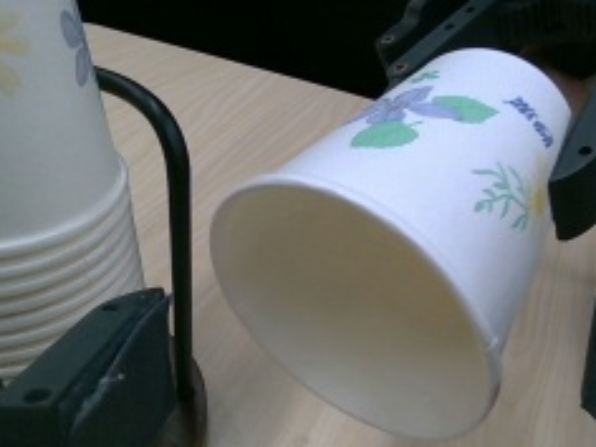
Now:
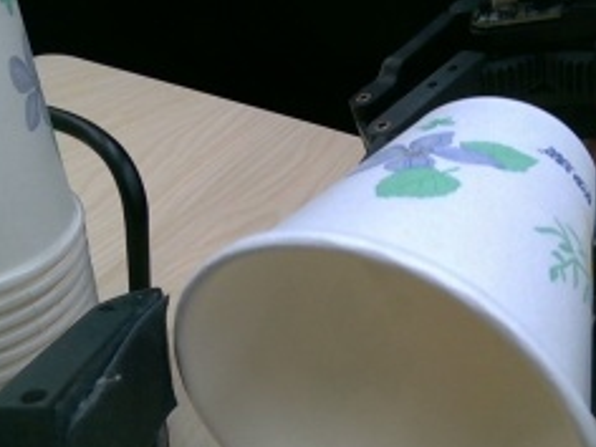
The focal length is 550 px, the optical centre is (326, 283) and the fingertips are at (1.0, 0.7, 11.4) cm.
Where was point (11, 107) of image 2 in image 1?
[62, 61]
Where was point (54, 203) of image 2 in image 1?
[100, 160]
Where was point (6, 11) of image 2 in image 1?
out of view
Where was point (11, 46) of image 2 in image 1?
out of view
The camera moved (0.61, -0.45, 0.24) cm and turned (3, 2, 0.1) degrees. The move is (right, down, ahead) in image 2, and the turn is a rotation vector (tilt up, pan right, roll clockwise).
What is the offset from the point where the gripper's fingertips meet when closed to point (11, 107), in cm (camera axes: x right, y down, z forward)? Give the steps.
Same point in image 1: (62, 61)
Lens distortion: small
Corrected for the turn = (62, 61) rotated by (-3, -2, -0.1) degrees = (43, 91)
Disparity in x = 43 − 11 = 32 px
Pixels from centre = 43 − 326 = -283 px
Depth = (focal length × move right − pixels from centre × move ahead) / disparity = (550 × 0.61 − (-283) × 0.24) / 32 = (335.5 − (-67.92)) / 32 = 403.42 / 32 = 12.6 cm
Right of the camera = (x − centre x) × depth / focal length = (11 − 326) × 12.6 / 550 = -7.2 cm
Down from the camera = (y − centre y) × depth / focal length = (107 − 283) × 12.6 / 550 = -4.0 cm
Offset = (right, down, depth) − fingertips = (-7.2, -4.0, 12.6) − (1.0, 0.7, 11.4) = (-8.2, -4.7, 1.2) cm
Would closing now pinch that exact spot? no
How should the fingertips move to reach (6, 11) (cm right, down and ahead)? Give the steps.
Same point in image 1: out of view, so can't triangulate
Depth by eye ≈ 11.6 cm
Right of the camera = (x − centre x) × depth / focal length = (6 − 326) × 11.6 / 550 = -6.7 cm
Down from the camera = (y − centre y) × depth / focal length = (11 − 283) × 11.6 / 550 = -5.7 cm
Offset = (right, down, depth) − fingertips = (-6.7, -5.7, 11.6) − (1.0, 0.7, 11.4) = (-7.7, -6.4, 0.2) cm
Would closing now pinch that exact spot? no
